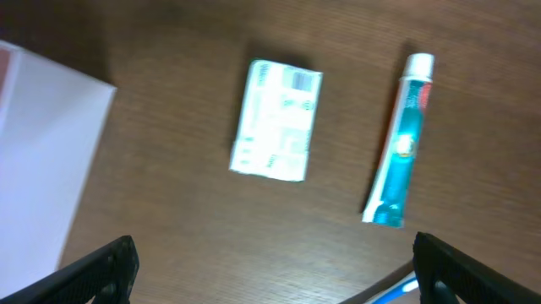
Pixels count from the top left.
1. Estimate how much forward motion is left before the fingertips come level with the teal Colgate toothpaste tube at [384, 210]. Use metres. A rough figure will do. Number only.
0.12
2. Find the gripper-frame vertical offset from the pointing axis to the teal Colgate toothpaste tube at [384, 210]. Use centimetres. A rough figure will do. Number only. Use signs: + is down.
7
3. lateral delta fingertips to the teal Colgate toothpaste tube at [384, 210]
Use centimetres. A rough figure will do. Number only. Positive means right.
10
